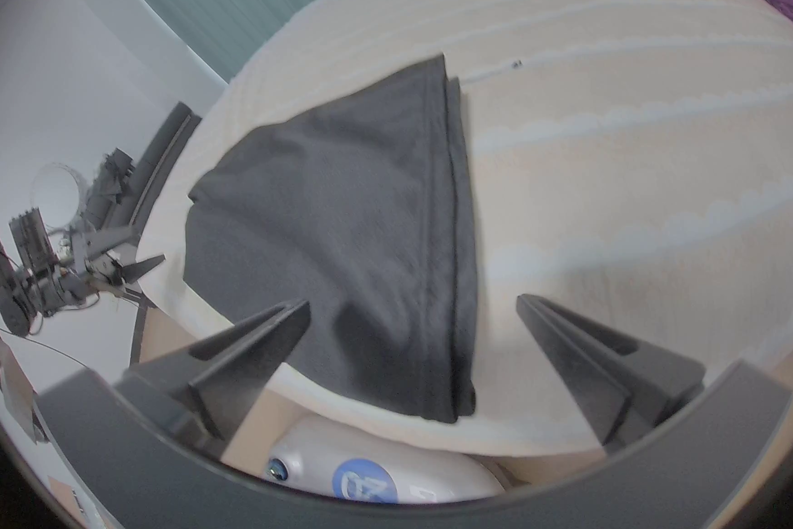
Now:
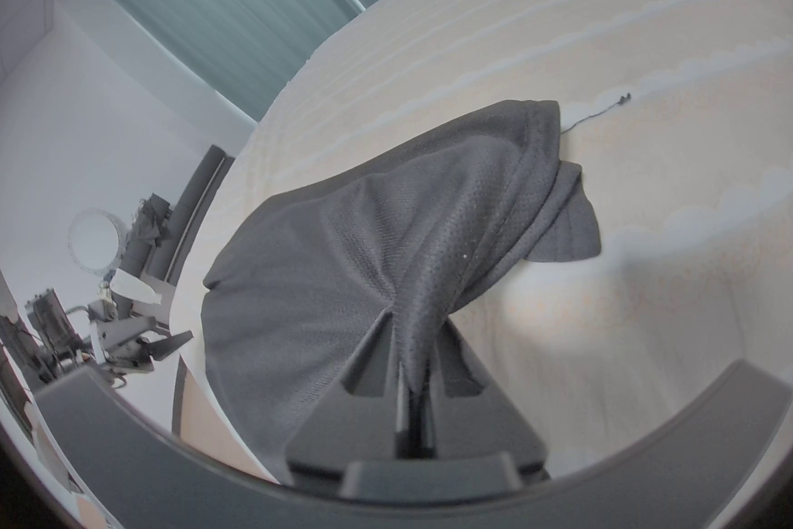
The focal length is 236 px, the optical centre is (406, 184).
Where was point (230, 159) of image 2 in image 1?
[196, 118]
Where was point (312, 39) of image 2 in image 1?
[293, 4]
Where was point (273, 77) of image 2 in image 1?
[249, 37]
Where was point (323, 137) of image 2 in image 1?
[303, 86]
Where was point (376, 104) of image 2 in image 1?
[351, 62]
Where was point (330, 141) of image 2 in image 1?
[309, 89]
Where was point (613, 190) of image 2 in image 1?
[492, 109]
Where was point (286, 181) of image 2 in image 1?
[268, 121]
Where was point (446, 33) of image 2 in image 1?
[414, 13]
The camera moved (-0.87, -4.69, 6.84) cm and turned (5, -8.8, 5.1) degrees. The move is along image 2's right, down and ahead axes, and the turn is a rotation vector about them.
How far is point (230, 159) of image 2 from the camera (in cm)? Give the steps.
Match in image 1: (196, 118)
Lens distortion: too large to triangulate
Depth ≈ 179.0 cm
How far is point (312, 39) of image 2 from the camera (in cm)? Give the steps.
Match in image 1: (293, 4)
Lens distortion: too large to triangulate
Depth ≈ 144.9 cm
